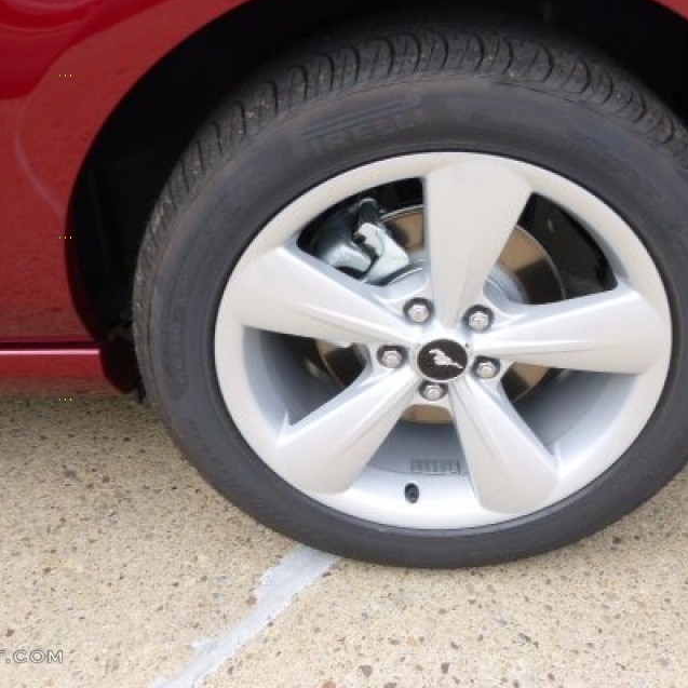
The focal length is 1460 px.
check: width of the silver alloy wheel at (483, 415) < 25 cm? True or false?
false
the brake caliper, width
I need it in centimeters.
10
